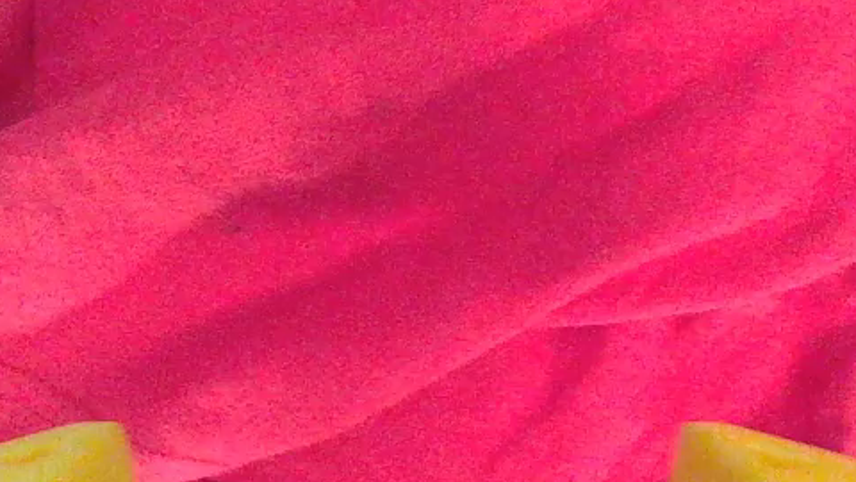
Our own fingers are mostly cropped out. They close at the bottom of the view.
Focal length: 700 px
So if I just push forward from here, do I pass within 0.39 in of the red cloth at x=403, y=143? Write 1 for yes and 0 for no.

0

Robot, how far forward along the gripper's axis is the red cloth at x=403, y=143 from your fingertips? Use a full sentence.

In the pointing direction, the distance still to close between the jaws and the red cloth at x=403, y=143 is 2.2 in.

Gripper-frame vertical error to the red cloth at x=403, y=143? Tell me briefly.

You'd move 0.9 in up.

